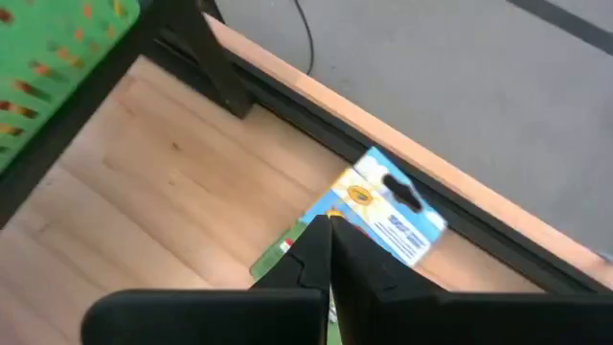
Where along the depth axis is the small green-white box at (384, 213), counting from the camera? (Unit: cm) Around 20.0 cm
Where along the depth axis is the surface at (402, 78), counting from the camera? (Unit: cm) Around 109.3 cm
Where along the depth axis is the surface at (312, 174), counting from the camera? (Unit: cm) Around 23.6 cm
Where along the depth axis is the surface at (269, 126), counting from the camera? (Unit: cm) Around 24.5 cm
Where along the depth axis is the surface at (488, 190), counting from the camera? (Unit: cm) Around 22.0 cm
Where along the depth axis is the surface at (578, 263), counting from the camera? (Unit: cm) Around 20.3 cm
